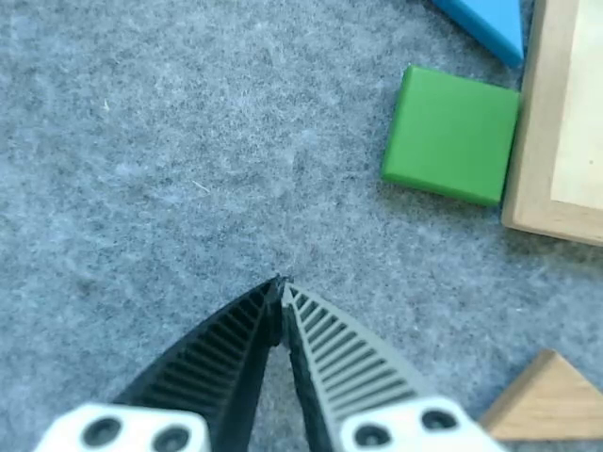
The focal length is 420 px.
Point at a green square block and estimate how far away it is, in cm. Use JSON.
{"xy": [453, 124], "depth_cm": 12.6}
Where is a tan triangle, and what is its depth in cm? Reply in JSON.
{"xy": [551, 404], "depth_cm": 12.0}
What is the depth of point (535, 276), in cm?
13.2
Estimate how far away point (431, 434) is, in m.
0.067
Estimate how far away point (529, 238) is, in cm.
13.2
